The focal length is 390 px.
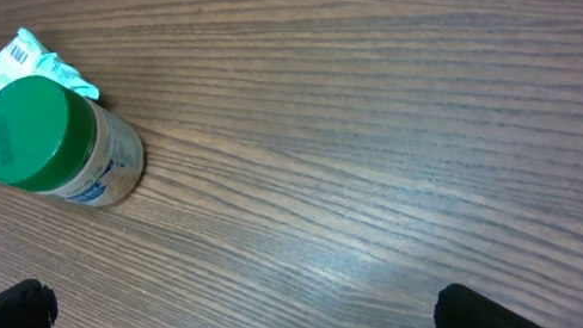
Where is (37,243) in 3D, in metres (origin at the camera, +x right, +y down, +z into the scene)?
(-0.195, 0.062, 0.278)

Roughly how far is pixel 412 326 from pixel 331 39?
192 millimetres

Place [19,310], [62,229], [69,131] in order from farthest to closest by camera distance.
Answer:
[62,229] → [69,131] → [19,310]

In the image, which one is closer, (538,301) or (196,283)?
(538,301)

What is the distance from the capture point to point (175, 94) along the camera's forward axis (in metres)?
0.29

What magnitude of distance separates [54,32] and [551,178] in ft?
1.30

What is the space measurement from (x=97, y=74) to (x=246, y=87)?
0.14m

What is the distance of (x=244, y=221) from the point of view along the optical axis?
25.5cm

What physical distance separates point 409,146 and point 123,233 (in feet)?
0.67

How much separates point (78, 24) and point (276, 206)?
0.25 m

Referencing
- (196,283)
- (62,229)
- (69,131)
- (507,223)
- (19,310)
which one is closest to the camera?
(19,310)

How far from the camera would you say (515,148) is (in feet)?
0.79

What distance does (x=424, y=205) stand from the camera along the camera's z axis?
239 mm

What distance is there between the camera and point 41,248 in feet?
0.91

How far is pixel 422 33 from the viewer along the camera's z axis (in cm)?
26.9

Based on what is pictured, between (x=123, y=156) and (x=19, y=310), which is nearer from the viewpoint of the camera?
(x=19, y=310)

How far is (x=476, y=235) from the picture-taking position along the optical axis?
0.755ft

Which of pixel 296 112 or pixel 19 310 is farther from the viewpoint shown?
pixel 296 112

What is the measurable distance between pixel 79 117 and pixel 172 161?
79 mm

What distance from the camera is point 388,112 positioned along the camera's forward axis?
0.26 meters

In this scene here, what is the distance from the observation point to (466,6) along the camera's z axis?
26.9cm

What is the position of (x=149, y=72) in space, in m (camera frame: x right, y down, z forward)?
(-0.114, -0.074, 0.301)

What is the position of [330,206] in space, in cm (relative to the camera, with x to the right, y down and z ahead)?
(2.4, 2.7, 24.8)
